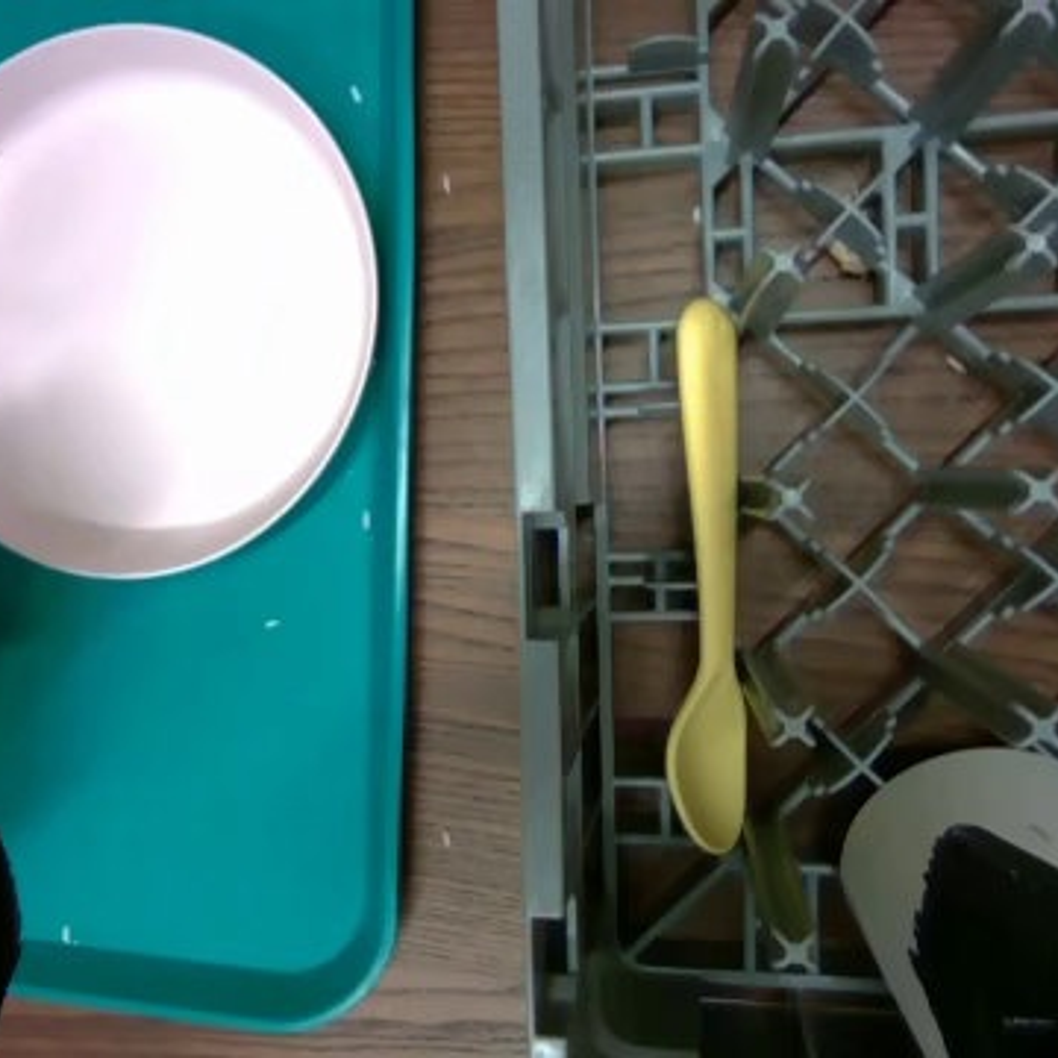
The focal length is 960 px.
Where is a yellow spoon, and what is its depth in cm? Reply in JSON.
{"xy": [712, 721], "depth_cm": 27.5}
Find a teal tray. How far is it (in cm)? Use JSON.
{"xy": [168, 709], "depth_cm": 34.8}
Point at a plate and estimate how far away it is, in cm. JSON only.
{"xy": [130, 263], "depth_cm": 34.0}
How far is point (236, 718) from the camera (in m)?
0.342
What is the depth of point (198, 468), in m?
0.338
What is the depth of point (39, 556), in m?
0.336
